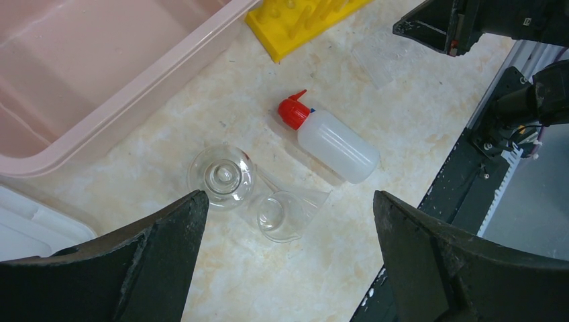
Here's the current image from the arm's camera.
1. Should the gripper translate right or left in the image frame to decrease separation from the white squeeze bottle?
right
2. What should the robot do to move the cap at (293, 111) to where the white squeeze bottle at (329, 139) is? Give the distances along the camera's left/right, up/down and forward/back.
4.6 centimetres right, 3.6 centimetres down and 0.2 centimetres forward
